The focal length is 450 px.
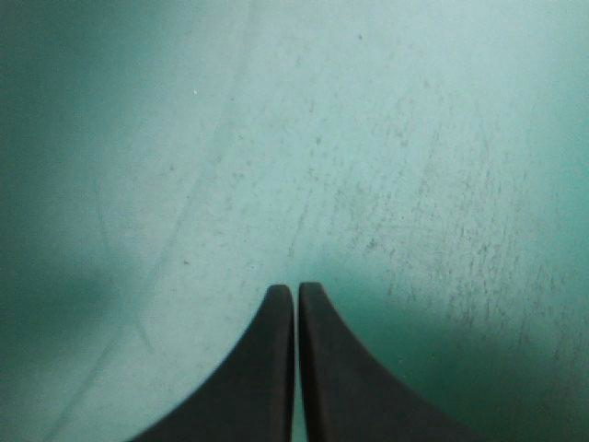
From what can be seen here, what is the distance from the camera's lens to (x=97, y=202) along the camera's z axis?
224mm

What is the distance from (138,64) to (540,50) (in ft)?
1.201

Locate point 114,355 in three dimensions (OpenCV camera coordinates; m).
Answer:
(-0.085, 0.076, 0.222)

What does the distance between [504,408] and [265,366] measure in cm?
34.8

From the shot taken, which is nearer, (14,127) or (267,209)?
(14,127)

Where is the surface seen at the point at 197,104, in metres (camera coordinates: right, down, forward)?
(-0.052, -0.052, 0.255)

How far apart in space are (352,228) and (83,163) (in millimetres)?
165

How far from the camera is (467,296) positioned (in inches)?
13.64

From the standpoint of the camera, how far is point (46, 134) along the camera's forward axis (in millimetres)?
217

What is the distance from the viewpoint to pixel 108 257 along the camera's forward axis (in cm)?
22.5

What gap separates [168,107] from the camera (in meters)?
0.247

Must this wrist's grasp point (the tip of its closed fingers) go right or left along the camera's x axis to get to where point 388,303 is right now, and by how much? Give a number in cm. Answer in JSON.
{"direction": "right", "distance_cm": 6.4}

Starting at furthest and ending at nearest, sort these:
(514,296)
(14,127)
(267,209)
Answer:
(514,296) > (267,209) > (14,127)

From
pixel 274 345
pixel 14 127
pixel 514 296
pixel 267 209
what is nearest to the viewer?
pixel 274 345

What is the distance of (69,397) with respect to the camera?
0.211 meters

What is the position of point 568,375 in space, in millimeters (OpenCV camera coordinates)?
(239, 153, 397)

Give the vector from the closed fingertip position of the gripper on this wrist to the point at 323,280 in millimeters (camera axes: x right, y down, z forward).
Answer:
(19, 20, 164)

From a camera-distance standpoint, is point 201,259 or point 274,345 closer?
point 274,345

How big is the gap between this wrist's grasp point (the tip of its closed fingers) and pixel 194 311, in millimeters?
137

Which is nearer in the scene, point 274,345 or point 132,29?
point 274,345

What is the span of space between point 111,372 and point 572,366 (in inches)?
15.11

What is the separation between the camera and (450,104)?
35.7 cm

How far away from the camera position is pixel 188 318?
0.790ft

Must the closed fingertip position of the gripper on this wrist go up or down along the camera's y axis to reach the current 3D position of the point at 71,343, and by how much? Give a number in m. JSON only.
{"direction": "down", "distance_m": 0.036}

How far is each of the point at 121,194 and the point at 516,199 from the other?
316 millimetres

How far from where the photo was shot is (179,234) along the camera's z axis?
24.3cm

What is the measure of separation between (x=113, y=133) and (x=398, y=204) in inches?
7.54
